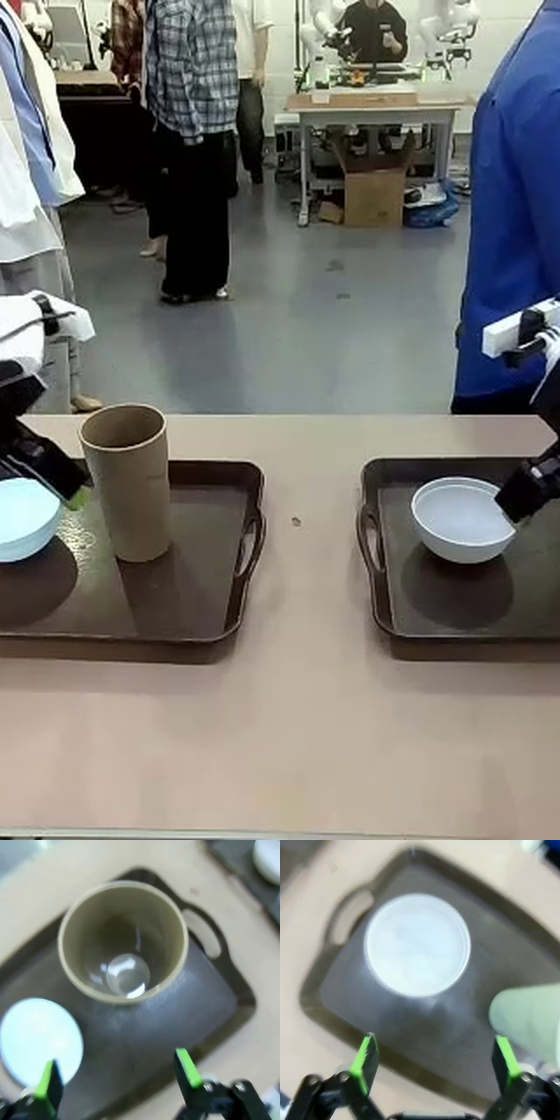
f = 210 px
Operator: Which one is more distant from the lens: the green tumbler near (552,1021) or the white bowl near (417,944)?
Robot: The white bowl.
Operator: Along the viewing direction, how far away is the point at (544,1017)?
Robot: About 149 millimeters.
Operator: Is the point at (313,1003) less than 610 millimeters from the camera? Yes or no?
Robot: Yes.
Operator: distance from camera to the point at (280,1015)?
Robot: About 269 millimeters.
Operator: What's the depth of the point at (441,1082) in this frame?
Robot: About 269 millimeters.
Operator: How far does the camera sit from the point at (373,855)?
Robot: About 285 millimeters.
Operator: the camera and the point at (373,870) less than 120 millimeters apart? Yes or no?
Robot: No.
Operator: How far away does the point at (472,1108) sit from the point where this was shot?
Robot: About 255 millimeters.
